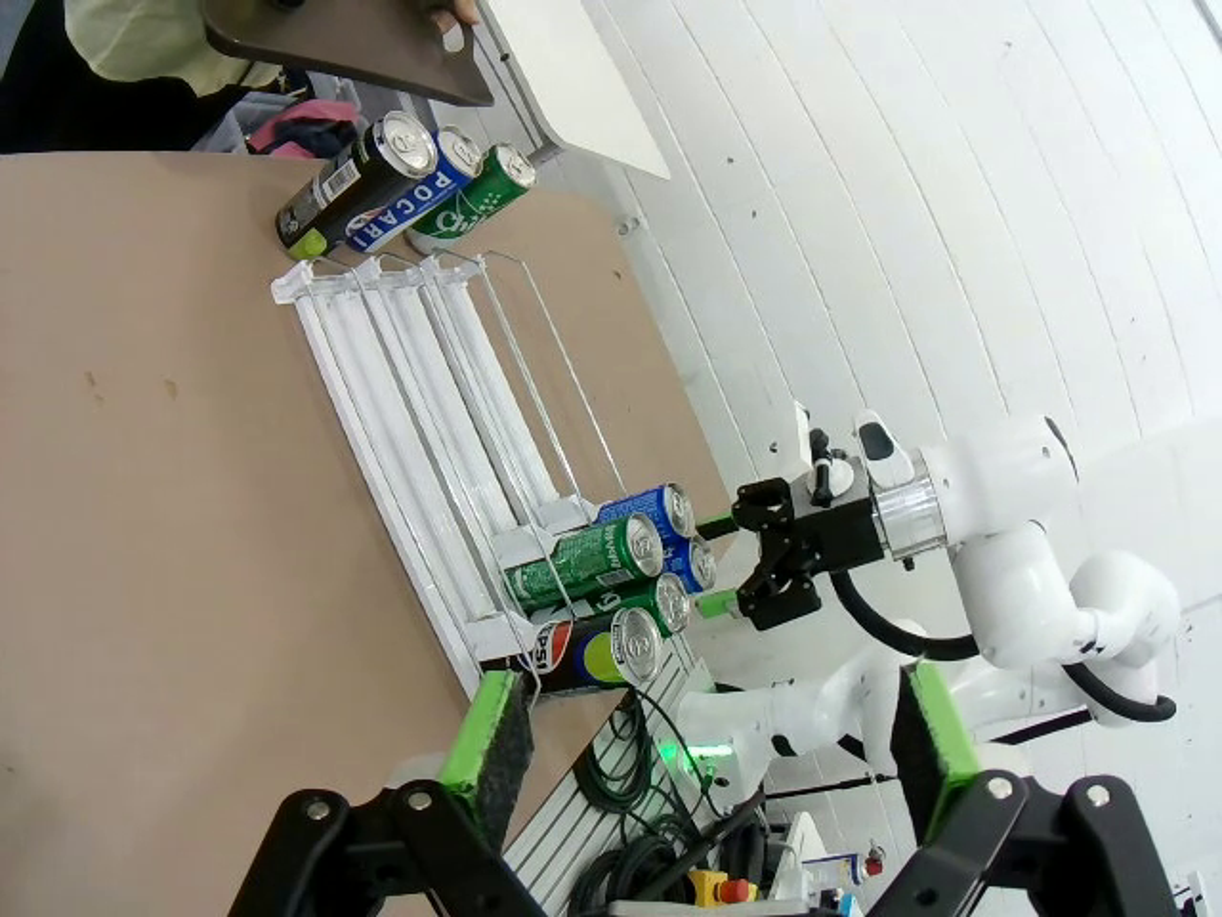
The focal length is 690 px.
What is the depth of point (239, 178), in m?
0.46
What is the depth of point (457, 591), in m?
0.53
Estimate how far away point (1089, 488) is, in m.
1.61
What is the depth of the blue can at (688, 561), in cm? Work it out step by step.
Actual size ≈ 4.8 cm
Edges: (684, 542), (697, 594)
Size in the image = √((697 − 684)² + (594 − 542)²) = 54 px
Depth = focal length × actual size ÷ size in the image = 690 × 4.8 ÷ 54 = 61.3 cm
